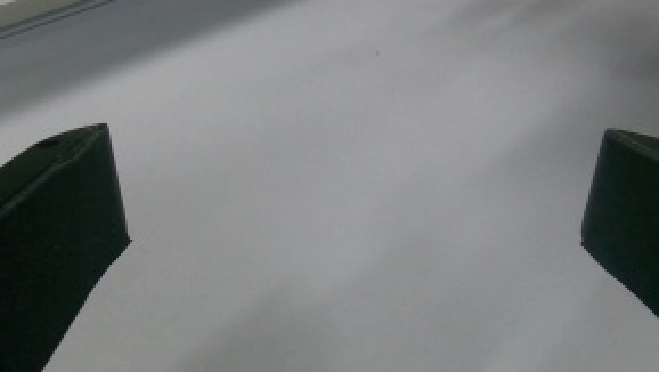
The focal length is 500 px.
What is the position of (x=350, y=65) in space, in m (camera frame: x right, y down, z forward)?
(0.009, -0.053, 0.215)

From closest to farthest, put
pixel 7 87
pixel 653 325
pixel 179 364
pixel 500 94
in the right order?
pixel 179 364 → pixel 653 325 → pixel 7 87 → pixel 500 94

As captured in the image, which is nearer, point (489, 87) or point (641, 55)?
point (489, 87)

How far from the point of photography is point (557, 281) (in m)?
0.16

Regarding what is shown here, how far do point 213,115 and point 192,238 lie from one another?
5.4 cm

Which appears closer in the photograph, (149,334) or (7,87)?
(149,334)

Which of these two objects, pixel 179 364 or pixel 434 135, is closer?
pixel 179 364

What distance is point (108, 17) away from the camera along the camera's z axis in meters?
0.21

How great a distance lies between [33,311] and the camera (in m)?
0.07

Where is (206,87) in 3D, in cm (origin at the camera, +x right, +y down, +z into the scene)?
(-4.9, -3.9, 19.6)

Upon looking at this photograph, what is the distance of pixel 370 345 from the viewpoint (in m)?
0.14

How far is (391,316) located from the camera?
14.9 cm

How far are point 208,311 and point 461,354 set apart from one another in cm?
7.3

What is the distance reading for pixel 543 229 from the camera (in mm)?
175

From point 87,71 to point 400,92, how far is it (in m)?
0.13

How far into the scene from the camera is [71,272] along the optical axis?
0.08 meters

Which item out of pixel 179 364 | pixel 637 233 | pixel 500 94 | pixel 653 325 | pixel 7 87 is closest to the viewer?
pixel 637 233

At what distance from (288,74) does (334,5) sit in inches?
2.23

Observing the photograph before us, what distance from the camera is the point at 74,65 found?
194 mm

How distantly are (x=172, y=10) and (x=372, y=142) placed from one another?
0.12 metres

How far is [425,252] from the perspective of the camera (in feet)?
0.54

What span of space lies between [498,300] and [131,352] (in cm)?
10.8

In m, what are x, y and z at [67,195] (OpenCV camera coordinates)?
(-0.040, 0.001, 0.074)
